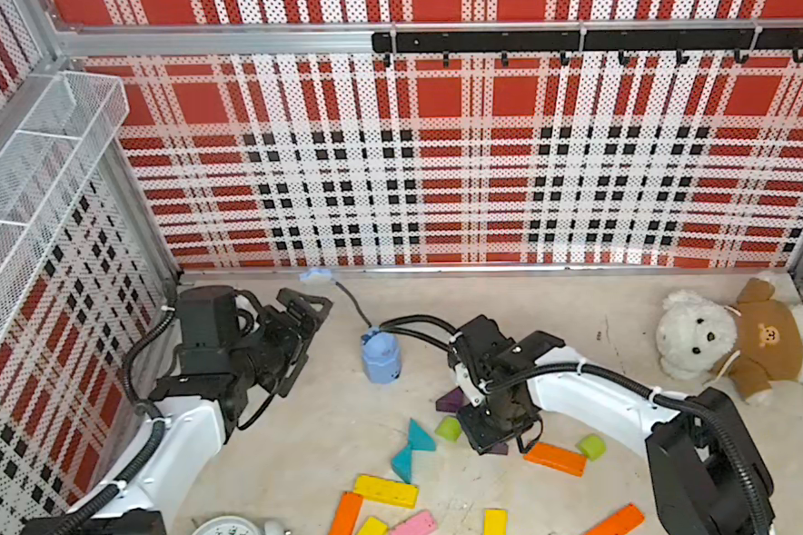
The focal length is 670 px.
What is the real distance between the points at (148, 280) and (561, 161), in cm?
77.9
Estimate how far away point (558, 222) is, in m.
1.223
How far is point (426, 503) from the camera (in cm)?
94.3
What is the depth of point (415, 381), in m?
1.085
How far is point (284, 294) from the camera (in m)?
0.809
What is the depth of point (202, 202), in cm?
116.0
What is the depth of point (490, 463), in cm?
97.9
